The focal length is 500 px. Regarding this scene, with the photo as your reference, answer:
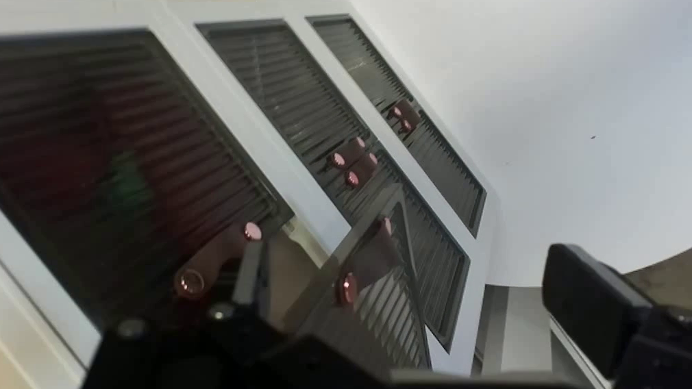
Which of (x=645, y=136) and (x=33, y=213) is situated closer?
(x=33, y=213)

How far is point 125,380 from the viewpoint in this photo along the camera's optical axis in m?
0.09

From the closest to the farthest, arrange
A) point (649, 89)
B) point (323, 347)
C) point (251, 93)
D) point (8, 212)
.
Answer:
point (323, 347) → point (8, 212) → point (251, 93) → point (649, 89)

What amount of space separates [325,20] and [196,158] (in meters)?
0.45

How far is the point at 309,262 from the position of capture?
414 mm

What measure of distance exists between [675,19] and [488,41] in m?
0.26

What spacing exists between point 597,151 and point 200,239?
760 mm

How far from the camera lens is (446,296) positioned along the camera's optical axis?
54.0 centimetres

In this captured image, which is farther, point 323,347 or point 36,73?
point 36,73

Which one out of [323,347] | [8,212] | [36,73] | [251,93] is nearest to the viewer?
[323,347]

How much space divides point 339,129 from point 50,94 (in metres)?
0.33

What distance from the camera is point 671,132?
835 mm

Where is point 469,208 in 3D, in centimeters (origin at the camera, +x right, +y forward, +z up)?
(18.6, 77.9, -2.2)

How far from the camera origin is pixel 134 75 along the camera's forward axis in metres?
0.36

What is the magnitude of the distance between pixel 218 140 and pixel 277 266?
11.4 centimetres

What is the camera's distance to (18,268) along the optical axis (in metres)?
0.22

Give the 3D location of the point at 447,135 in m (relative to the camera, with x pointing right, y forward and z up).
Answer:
(0.177, 0.905, 0.103)

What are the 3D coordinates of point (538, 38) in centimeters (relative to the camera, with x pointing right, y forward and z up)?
(31.2, 84.9, 25.5)

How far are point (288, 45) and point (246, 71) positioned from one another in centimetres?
13.1

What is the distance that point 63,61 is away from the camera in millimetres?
316

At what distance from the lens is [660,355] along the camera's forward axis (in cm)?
9.9

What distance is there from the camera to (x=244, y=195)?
39.3 centimetres

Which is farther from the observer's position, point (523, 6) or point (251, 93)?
point (523, 6)
